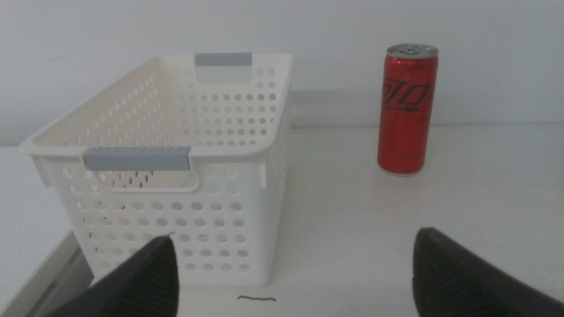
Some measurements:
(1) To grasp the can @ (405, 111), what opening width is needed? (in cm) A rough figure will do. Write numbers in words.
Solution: five centimetres
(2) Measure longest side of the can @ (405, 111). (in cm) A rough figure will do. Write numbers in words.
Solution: fifteen centimetres
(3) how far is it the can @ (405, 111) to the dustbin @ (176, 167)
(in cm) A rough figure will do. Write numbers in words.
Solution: twenty-eight centimetres
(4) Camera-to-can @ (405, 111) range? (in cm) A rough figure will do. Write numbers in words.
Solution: forty-four centimetres
